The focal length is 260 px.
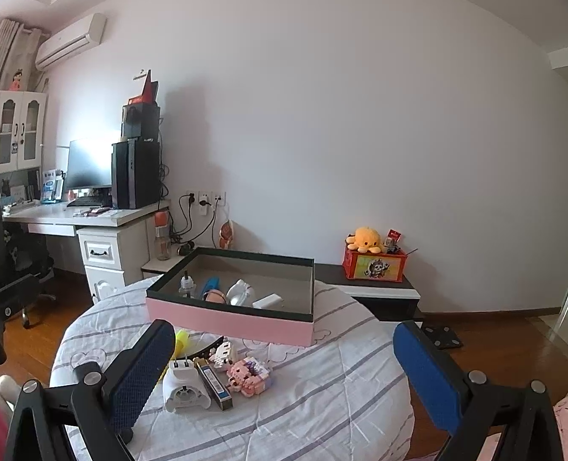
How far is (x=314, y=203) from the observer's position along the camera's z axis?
1478 millimetres

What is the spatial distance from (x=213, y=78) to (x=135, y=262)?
3.746 ft

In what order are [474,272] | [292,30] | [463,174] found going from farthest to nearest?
[474,272]
[463,174]
[292,30]

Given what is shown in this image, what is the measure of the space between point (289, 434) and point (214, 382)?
10.8 cm

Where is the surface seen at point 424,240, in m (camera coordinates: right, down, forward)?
(0.887, 0.051, 1.487)

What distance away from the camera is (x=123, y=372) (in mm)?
62

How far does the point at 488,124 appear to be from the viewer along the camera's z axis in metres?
1.28

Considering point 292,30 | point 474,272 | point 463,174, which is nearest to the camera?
point 292,30

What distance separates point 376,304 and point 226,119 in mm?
1298

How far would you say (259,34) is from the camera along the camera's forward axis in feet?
4.15

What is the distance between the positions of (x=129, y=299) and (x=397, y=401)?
1.614ft

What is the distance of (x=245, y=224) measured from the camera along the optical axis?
60.11 inches

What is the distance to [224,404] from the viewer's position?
23.9cm

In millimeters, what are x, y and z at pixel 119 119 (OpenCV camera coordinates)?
(-1118, -786, 1418)

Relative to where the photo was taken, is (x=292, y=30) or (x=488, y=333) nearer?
(x=292, y=30)

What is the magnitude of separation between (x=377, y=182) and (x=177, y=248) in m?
1.22

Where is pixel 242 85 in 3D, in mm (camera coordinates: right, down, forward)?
(-241, -849, 1348)

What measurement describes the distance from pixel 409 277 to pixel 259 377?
1528 millimetres

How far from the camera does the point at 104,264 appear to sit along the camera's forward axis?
1058mm

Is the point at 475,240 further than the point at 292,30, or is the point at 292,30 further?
the point at 475,240

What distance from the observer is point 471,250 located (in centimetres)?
147.8

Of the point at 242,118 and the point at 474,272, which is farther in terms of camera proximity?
the point at 474,272

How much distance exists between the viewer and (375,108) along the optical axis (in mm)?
1337
